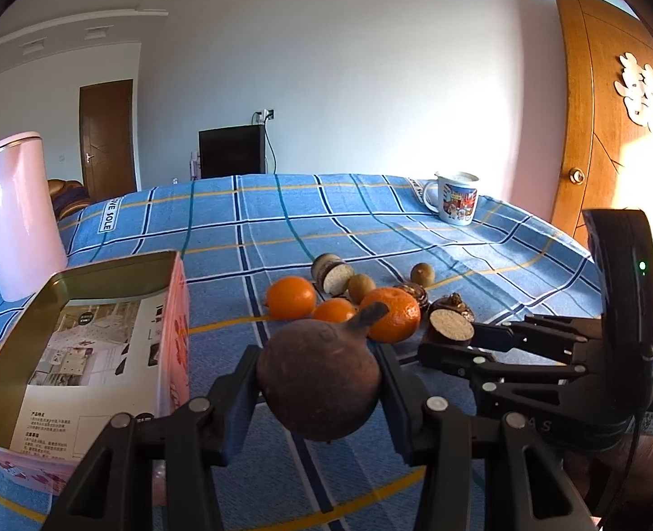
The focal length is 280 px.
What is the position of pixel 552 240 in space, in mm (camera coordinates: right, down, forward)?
(401, -51, 366)

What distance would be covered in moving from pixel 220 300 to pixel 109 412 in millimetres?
140

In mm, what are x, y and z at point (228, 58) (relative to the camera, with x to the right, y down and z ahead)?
(-758, -1672, 1646)

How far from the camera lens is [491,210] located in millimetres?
506

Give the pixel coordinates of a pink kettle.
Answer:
(17, 216)

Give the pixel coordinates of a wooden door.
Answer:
(615, 130)

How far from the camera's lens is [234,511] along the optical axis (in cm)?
8.3

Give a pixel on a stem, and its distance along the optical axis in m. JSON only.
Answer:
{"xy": [368, 316], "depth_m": 0.103}

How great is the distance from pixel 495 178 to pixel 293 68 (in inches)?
51.49

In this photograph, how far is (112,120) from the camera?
270.8 centimetres

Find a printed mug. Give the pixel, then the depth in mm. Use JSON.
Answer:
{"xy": [457, 198], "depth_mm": 480}

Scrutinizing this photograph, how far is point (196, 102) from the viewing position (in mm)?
2049

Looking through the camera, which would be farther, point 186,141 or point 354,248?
point 186,141

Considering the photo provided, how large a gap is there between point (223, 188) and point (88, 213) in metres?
0.265

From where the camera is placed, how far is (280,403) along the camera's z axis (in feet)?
0.272

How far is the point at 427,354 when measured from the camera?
166mm

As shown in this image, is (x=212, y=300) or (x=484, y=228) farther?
(x=484, y=228)

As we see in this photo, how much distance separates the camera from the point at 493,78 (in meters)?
0.828

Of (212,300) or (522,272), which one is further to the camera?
(522,272)

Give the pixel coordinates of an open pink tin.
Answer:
(77, 347)

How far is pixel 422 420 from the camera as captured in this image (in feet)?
0.230

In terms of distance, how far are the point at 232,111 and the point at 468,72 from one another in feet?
5.515
